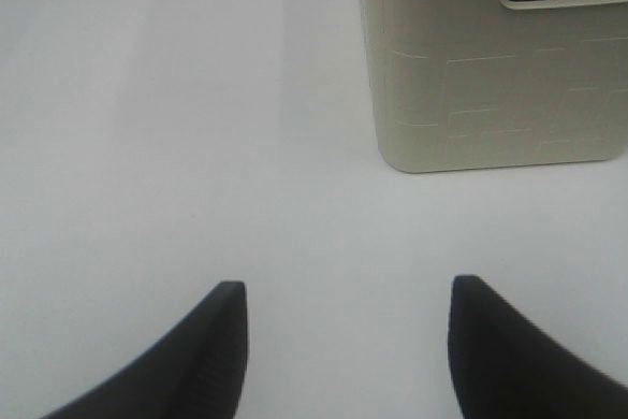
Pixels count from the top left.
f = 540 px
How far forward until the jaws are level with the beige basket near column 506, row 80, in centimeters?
27 centimeters

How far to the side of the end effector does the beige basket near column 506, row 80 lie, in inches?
right 5 inches

